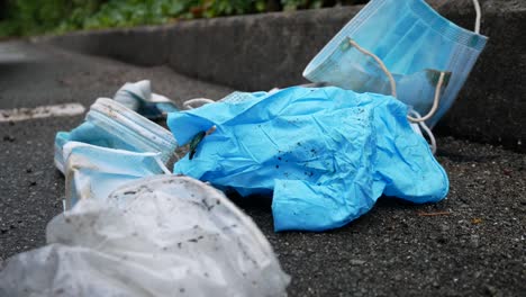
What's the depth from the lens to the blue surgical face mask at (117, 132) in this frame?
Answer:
about 620 millimeters
